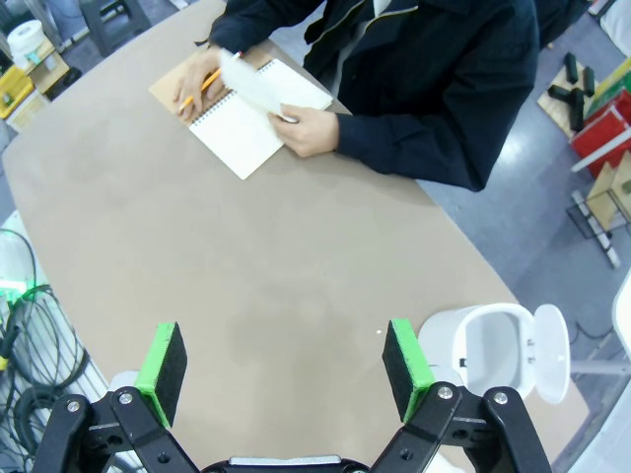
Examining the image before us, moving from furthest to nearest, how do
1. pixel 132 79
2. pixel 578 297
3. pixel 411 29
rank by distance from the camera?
pixel 578 297
pixel 132 79
pixel 411 29

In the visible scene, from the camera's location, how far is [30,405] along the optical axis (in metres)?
0.543

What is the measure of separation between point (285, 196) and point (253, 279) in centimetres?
13.7

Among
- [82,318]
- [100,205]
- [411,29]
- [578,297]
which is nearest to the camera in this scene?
[411,29]

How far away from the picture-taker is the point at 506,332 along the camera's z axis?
0.444 metres

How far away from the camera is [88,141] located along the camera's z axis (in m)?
0.556

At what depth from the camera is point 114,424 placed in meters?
0.082

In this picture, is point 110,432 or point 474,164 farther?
point 474,164

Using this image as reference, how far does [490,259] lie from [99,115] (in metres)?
1.553

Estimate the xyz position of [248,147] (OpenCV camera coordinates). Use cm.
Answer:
(-11.0, -16.0, 56.6)

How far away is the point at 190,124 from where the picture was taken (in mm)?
569

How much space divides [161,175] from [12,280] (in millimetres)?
455

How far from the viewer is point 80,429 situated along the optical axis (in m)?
0.073

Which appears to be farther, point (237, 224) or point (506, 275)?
point (506, 275)

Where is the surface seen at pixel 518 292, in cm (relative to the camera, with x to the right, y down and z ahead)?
(93.5, 21.7, 147.4)

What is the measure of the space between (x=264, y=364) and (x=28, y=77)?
77.23 inches

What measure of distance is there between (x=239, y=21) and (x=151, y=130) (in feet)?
0.841

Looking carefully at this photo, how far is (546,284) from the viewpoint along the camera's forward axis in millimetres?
1492

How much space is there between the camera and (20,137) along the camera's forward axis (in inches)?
21.69

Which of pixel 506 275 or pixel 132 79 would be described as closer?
pixel 132 79

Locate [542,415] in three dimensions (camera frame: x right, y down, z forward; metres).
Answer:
(0.402, 0.302, 0.496)

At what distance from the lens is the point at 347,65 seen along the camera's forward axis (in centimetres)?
57.9

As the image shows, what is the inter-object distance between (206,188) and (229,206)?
5.0 cm
